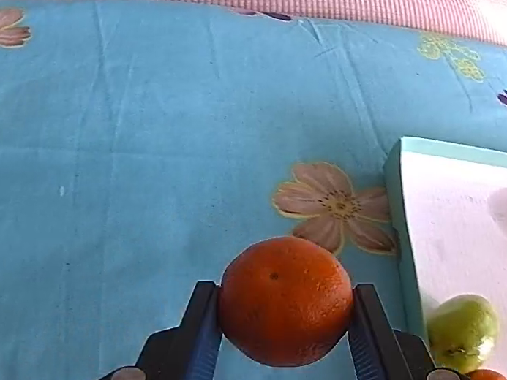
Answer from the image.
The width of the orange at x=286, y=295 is 3.4 centimeters.
